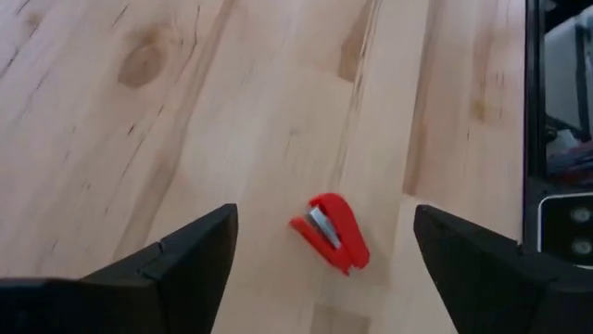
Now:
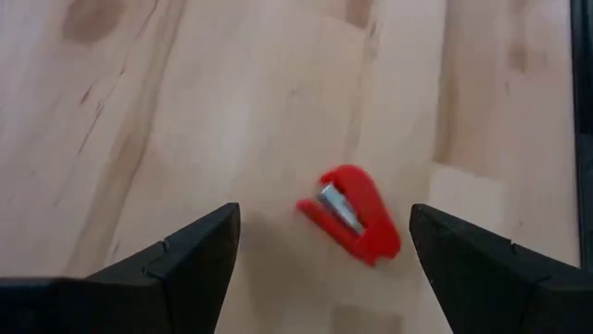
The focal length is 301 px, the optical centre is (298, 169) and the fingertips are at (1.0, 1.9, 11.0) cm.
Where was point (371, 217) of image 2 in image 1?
[347, 235]
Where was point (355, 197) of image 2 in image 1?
[335, 218]
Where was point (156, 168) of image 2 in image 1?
[182, 187]
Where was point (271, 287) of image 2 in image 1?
[263, 288]
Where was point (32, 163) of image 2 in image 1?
[87, 179]
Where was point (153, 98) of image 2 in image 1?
[183, 131]
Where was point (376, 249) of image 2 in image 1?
[350, 260]
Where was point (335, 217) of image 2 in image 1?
[319, 233]
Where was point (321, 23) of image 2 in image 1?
[317, 77]
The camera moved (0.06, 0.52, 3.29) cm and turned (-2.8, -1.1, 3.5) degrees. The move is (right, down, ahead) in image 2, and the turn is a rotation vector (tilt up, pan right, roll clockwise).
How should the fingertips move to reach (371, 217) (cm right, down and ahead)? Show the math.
Match in image 1: (347, 235)
Lens distortion: small
With the camera's turn undone = (347, 235) rotated by (2.8, 1.1, -3.5) degrees = (356, 217)
Disparity in x = 356 - 371 = -15 px
Pixels from centre = 356 - 298 = 58 px
Depth = (focal length * move right - pixels from centre * move ahead) / disparity = (301 * 0.06 - 58 * 3.29) / (-15) = (18.06 - 190.82) / (-15) = -172.76 / (-15) = 11.5 cm
Right of the camera = (x - centre x) * depth / focal length = (371 - 298) * 11.5 / 301 = 2.8 cm
Down from the camera = (y - centre y) * depth / focal length = (217 - 169) * 11.5 / 301 = 1.8 cm
From the fingertips = (right, down, depth) - fingertips = (2.8, 1.8, 11.5) - (1.0, 1.9, 11.0) = (1.8, -0.1, 0.5) cm
Would the fingertips close on that exact spot? maybe
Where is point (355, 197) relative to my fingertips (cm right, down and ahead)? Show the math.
Match in image 1: (335, 218)
Lens distortion: small
With the camera's turn undone = (335, 218) rotated by (2.8, 1.1, -3.5) degrees = (343, 201)
Disparity in x = 343 - 355 = -12 px
Pixels from centre = 343 - 298 = 45 px
Depth = (focal length * move right - pixels from centre * move ahead) / disparity = (301 * 0.06 - 45 * 3.29) / (-12) = (18.06 - 148.05) / (-12) = -129.99 / (-12) = 10.8 cm
Right of the camera = (x - centre x) * depth / focal length = (355 - 298) * 10.8 / 301 = 2.0 cm
Down from the camera = (y - centre y) * depth / focal length = (197 - 169) * 10.8 / 301 = 1.0 cm
From the fingertips = (right, down, depth) - fingertips = (2.0, 1.0, 10.8) - (1.0, 1.9, 11.0) = (1.0, -0.9, -0.2) cm
Would the fingertips close on that exact spot? yes
